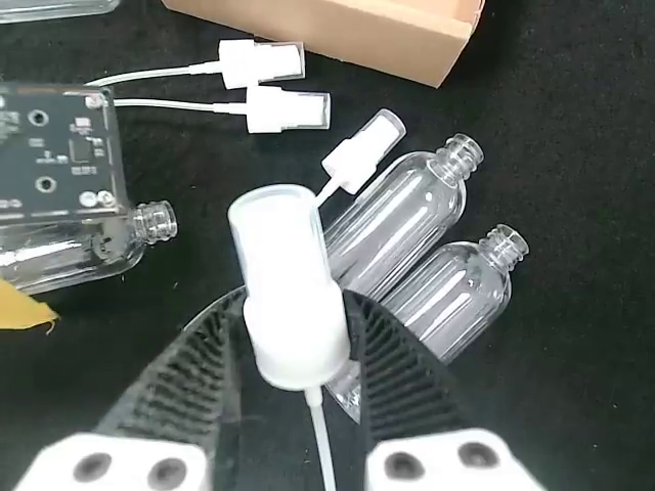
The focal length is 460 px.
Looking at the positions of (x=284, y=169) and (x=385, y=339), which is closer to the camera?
(x=385, y=339)

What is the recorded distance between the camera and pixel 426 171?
8.55 inches

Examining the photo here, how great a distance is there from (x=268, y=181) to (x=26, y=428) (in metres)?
0.18

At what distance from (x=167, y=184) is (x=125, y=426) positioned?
177 millimetres

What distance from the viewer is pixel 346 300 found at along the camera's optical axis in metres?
0.13

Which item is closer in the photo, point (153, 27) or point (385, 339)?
point (385, 339)

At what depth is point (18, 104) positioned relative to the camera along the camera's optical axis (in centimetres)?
15.7

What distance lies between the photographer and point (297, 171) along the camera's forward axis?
9.58 inches

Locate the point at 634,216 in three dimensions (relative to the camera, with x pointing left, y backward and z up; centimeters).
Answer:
(-16.1, -24.0, 1.3)

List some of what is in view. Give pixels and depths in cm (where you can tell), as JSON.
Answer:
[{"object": "black table cloth", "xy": [573, 154], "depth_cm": 24.2}, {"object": "dark circuit board", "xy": [51, 144]}, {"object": "clear uncapped bottle", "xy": [405, 209]}]

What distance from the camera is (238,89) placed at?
248 millimetres

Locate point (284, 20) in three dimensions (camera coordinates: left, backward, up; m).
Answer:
(0.017, -0.219, 0.104)

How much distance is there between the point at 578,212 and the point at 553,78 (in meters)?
0.07

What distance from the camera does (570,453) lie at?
233 millimetres

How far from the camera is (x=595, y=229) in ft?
0.79

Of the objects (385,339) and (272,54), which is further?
(272,54)

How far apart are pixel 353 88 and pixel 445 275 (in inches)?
4.31

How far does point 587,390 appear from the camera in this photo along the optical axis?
0.770 feet
